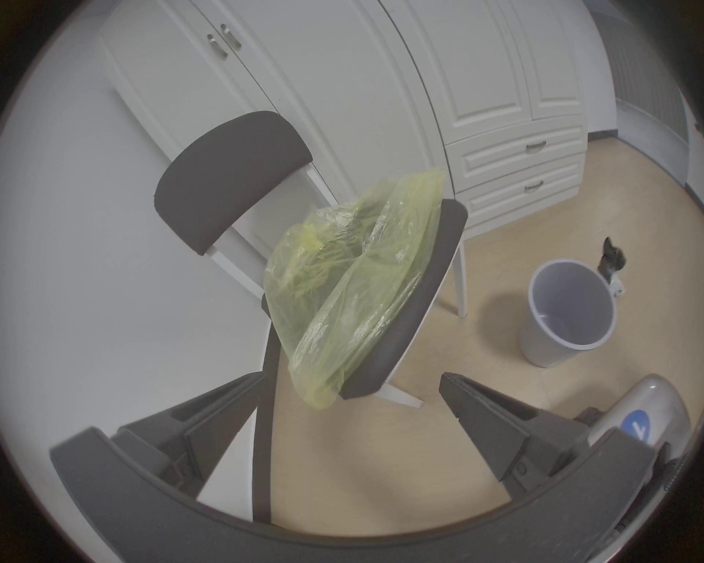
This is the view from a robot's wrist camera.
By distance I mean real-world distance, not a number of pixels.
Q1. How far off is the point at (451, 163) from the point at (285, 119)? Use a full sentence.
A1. In the real scene, the point at (285, 119) and the point at (451, 163) are separated by 52.8 centimetres, point to point.

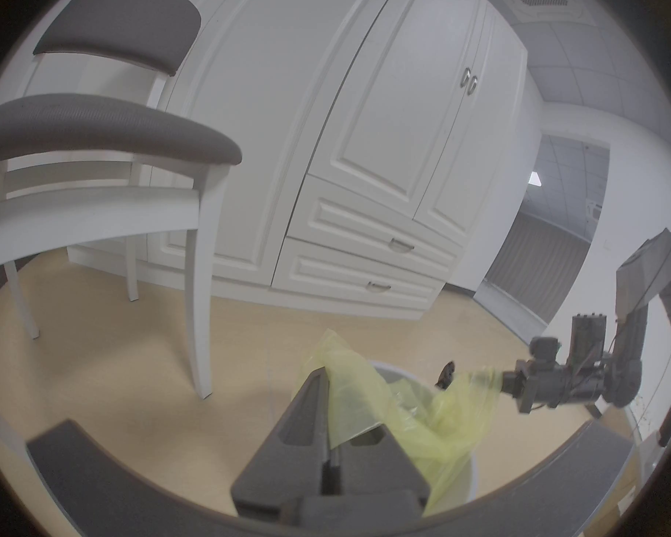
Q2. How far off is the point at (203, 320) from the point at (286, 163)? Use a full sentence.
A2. In the real scene, the point at (286, 163) and the point at (203, 320) are separated by 41.1 centimetres, point to point.

